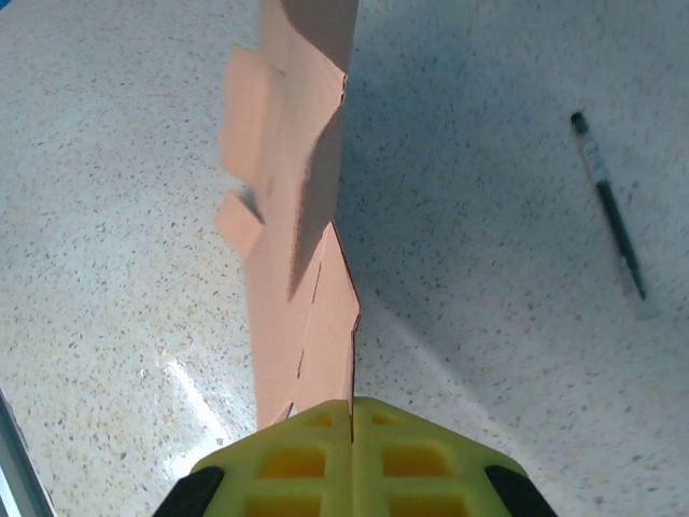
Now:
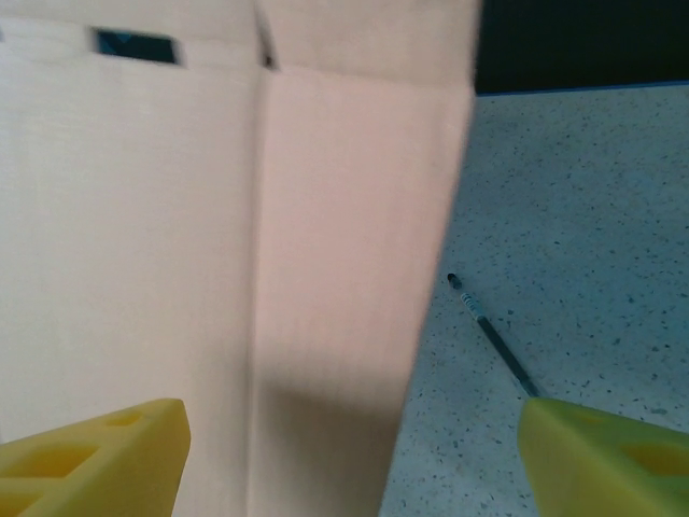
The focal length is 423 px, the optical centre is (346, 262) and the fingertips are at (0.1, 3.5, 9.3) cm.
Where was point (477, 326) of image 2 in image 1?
[591, 189]
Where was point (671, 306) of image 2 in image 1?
out of view
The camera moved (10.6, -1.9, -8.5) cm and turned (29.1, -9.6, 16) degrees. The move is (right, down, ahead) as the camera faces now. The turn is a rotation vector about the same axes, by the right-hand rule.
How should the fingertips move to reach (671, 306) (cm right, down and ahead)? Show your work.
In image 1: out of view, so can't triangulate
Depth by eye ≈ 26.6 cm
Right of the camera ≈ 20.7 cm
Down from the camera ≈ 2.8 cm
Offset = (right, down, depth) - fingertips = (20.7, 2.8, 26.6) - (0.1, 3.5, 9.3) = (20.6, -0.7, 17.3) cm
Between the fingers? no
